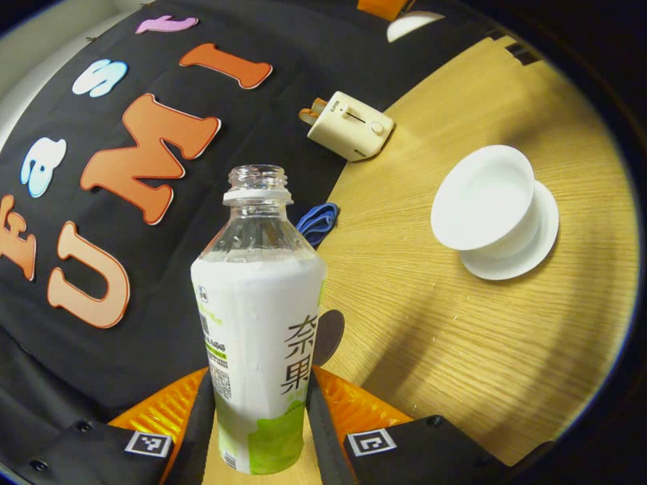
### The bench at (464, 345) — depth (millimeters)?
147 millimeters

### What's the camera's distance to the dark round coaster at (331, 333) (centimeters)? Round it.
31 centimeters

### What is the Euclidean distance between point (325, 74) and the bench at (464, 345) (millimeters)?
760 millimeters

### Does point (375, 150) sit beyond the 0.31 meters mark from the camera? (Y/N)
Y

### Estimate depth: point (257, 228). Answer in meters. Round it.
0.10 meters

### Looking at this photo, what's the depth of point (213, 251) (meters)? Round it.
0.09 meters

